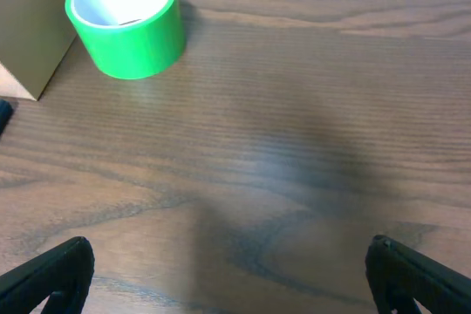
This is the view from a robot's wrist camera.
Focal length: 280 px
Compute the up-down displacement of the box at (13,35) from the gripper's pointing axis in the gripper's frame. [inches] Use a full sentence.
From the hand camera's perspective, the box at (13,35) is offset from the gripper centerline by 2.6 inches up.
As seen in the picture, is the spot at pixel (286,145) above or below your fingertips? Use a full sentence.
In the picture, the spot at pixel (286,145) is above the fingertips.
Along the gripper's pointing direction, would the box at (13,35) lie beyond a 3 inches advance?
Yes.
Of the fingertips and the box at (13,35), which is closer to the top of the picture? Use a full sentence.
The box at (13,35) is nearer the top of the picture than the fingertips.
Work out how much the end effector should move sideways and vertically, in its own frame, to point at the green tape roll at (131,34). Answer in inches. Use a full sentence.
The alignment correction needed for the green tape roll at (131,34) in the gripper frame is 2.8 inches left and 2.6 inches up.
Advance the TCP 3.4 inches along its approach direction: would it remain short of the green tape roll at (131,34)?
Yes.
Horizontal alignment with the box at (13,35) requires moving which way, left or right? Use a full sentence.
For alignment with the box at (13,35), the direction of travel is left.
